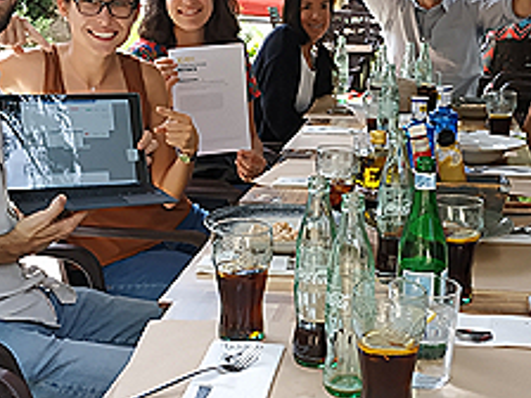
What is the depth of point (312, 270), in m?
1.703
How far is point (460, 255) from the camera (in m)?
2.066
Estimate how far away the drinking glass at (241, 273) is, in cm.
178.3
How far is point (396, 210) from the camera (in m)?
2.164
